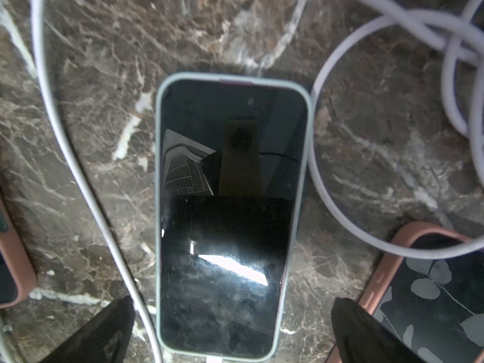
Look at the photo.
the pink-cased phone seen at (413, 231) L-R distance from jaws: 9.6 centimetres to the right
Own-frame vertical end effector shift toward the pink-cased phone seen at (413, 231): Up
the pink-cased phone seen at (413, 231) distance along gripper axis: 2.5 centimetres
